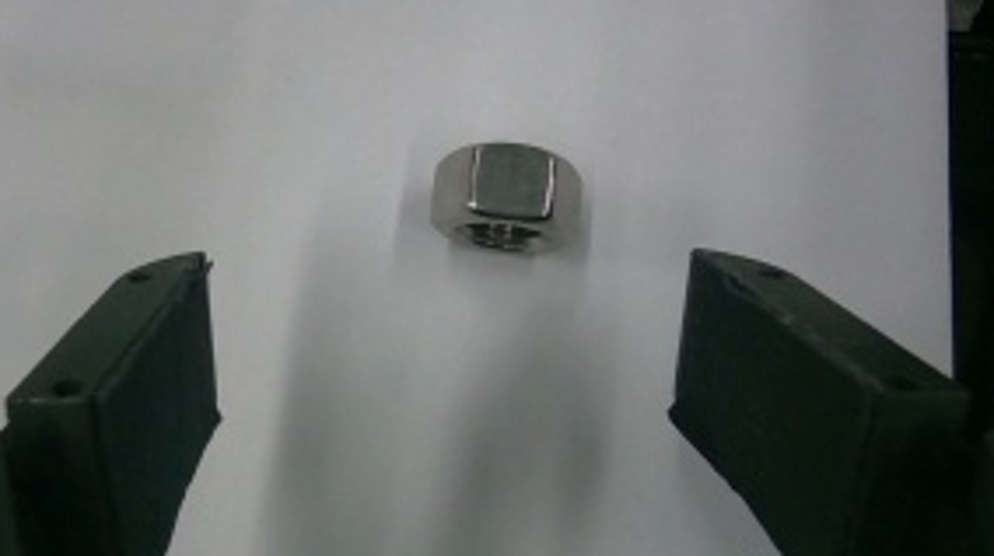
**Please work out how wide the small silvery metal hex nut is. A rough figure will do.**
Approximately 2 centimeters.

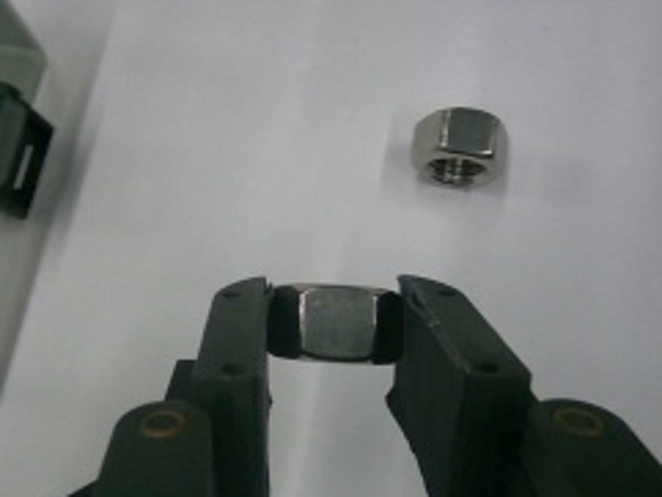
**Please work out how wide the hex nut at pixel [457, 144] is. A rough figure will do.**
Approximately 2 centimeters.

